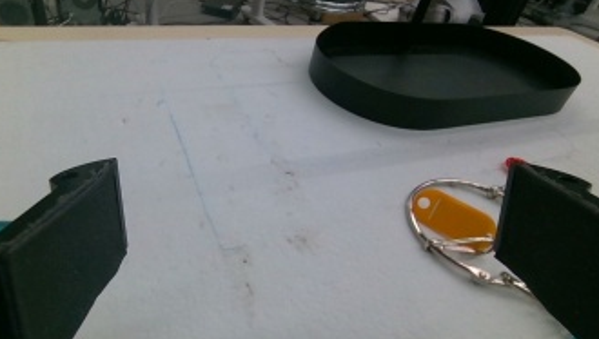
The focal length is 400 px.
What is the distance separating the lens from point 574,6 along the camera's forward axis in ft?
9.96

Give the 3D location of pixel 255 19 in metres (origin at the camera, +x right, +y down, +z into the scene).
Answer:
(-0.241, -0.813, 2.080)

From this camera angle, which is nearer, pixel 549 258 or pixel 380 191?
pixel 549 258

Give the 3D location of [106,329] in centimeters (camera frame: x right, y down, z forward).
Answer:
(-8.1, 6.7, 16.1)

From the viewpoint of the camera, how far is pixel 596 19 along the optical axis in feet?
10.12

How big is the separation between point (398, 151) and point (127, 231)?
198mm

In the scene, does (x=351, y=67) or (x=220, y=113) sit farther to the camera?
(x=351, y=67)

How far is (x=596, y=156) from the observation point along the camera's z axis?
1.165ft

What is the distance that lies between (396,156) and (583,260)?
0.22m

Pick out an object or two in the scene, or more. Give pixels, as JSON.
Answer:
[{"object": "metal ring", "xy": [411, 216]}]

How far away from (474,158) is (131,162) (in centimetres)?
25.2

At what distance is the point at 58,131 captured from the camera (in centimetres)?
24.4

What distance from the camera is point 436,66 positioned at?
44.3cm

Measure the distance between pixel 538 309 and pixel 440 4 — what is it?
2.42 metres

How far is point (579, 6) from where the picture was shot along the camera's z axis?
3046 millimetres

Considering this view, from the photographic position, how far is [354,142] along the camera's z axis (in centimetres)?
30.1

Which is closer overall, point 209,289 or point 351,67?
point 209,289

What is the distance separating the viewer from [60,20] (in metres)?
1.42
